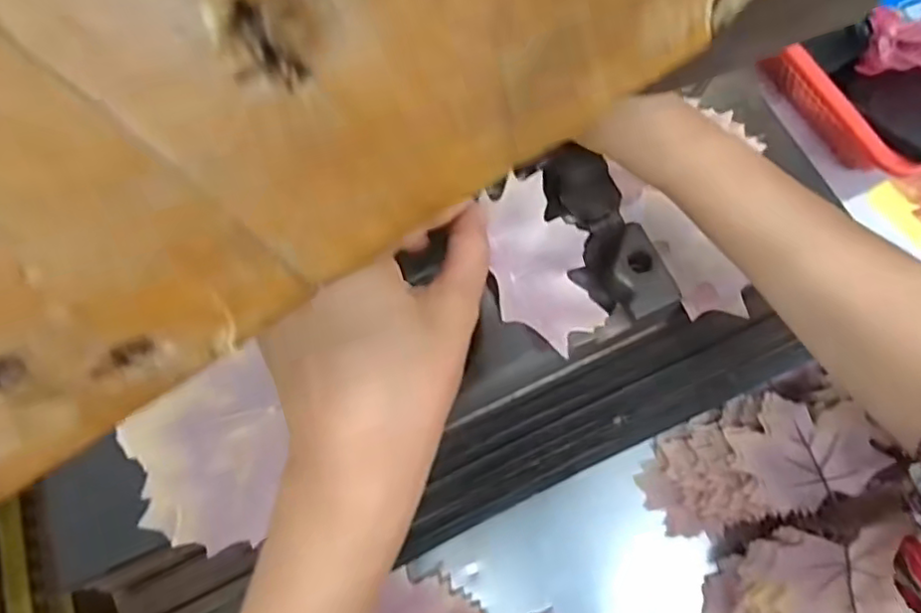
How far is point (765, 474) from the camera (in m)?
0.383
